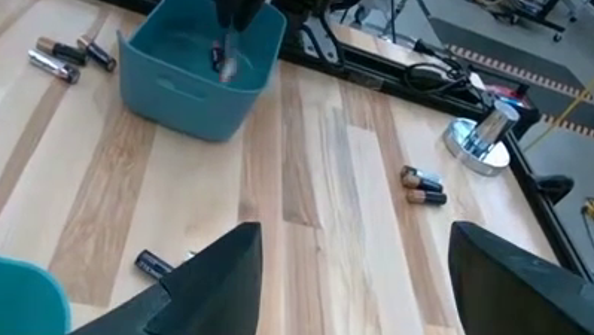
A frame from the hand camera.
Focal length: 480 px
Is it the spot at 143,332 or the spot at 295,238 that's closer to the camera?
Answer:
the spot at 143,332
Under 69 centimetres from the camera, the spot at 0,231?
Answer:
yes
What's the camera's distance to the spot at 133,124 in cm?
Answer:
about 47.1 centimetres
